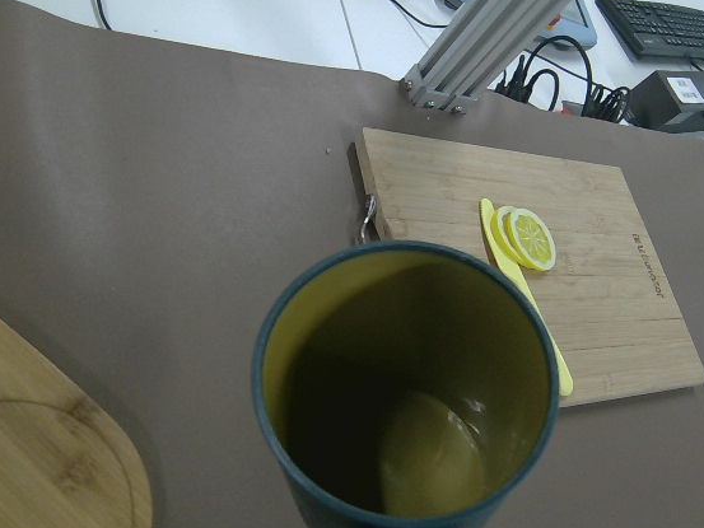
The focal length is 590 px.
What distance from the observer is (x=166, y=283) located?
0.369 metres

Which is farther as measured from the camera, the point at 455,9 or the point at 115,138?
the point at 455,9

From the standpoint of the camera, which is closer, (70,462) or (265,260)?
(70,462)

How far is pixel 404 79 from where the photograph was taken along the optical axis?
0.551 meters

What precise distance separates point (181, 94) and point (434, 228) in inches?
8.58

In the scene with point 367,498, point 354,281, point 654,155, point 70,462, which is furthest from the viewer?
point 654,155

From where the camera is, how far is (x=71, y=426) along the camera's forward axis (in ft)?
0.994

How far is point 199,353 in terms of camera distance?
0.359 meters

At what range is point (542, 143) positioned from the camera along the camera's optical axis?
621 millimetres

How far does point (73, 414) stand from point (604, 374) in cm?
40.3

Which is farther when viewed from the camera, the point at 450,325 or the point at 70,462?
the point at 70,462

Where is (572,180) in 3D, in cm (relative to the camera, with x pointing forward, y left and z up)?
(59.9, -22.5, 8.6)

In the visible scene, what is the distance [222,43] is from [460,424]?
0.532 meters

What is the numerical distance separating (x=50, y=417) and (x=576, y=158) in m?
0.556

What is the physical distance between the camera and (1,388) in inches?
11.70

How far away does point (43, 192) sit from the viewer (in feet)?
1.175

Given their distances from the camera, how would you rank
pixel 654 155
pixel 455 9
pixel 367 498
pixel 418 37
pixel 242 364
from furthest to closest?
pixel 455 9
pixel 418 37
pixel 654 155
pixel 242 364
pixel 367 498

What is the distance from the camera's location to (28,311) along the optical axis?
0.326 m

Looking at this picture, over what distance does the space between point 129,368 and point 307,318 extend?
0.199 meters

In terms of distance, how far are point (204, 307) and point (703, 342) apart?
520mm

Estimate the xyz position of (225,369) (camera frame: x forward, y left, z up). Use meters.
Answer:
(0.363, 0.077, -0.064)

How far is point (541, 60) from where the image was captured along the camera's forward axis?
86.9cm

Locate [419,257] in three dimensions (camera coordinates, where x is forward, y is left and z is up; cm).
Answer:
(17.2, -2.0, 0.2)
